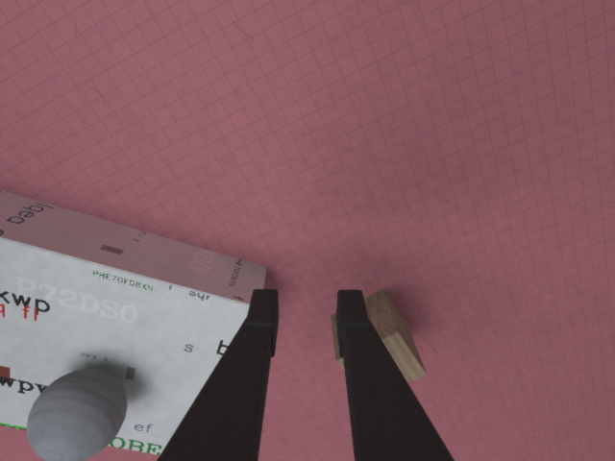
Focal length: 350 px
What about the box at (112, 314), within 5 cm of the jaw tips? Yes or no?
no
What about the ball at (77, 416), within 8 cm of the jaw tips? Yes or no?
no
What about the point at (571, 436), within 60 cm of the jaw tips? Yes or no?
yes
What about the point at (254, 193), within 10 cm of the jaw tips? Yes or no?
yes
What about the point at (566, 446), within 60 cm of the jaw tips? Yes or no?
yes
